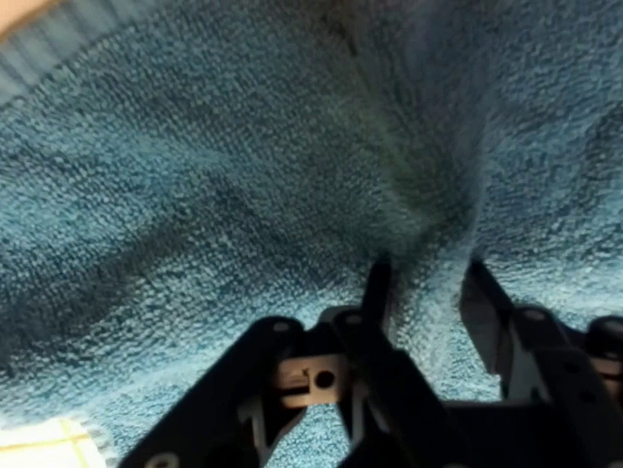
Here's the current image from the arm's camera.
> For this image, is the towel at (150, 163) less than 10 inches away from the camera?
yes
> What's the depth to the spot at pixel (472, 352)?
5.4 inches
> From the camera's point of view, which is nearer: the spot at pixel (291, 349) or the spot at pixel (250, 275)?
the spot at pixel (291, 349)
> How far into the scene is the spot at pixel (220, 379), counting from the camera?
4.0 inches
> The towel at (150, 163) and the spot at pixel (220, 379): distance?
2.9 inches
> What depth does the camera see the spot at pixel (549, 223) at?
5.8 inches
